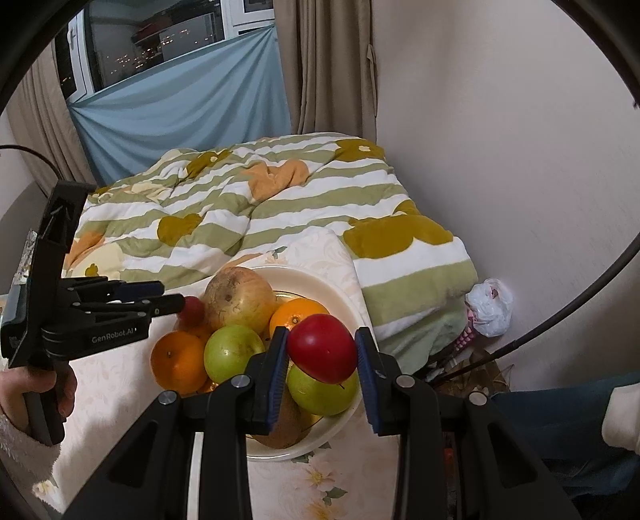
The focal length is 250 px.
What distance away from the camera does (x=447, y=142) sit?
624mm

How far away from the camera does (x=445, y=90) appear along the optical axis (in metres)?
0.53

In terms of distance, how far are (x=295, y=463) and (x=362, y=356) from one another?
6.31 inches

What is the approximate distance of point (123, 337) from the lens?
0.377 feet

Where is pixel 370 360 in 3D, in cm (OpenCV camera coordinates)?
(1.9, 3.3, 8.8)

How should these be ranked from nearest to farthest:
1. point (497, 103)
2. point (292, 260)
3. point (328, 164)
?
point (292, 260) < point (497, 103) < point (328, 164)

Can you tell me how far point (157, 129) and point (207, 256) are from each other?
1144 mm

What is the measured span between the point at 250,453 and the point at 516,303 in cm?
67.2

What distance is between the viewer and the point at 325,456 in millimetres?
174

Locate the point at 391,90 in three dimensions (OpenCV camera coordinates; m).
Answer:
(0.307, -0.790, 0.813)

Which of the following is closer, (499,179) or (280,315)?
(280,315)

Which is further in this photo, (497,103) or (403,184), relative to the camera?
(403,184)

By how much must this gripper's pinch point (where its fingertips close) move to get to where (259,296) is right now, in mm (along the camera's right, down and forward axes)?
(-55, -16, 83)

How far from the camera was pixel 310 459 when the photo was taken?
0.567 feet

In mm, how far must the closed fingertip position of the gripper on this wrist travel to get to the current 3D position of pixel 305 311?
80

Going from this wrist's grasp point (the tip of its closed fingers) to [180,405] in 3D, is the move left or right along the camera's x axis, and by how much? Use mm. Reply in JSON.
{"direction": "left", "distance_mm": 46}

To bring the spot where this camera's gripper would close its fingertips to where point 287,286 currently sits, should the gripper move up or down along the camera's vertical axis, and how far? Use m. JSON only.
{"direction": "up", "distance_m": 0.022}

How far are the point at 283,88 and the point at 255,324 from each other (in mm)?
1371

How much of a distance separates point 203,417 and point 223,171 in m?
0.96

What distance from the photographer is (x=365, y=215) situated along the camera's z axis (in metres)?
0.64

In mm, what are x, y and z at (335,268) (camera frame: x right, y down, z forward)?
(18, -6, 291)

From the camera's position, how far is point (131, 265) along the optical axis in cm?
58.5

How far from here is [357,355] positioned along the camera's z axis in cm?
10.7

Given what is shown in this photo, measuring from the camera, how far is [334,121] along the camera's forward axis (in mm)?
1159

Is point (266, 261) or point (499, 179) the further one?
point (499, 179)

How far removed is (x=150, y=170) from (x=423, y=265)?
1265mm

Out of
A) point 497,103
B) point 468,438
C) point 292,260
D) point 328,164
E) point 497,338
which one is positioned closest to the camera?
point 468,438
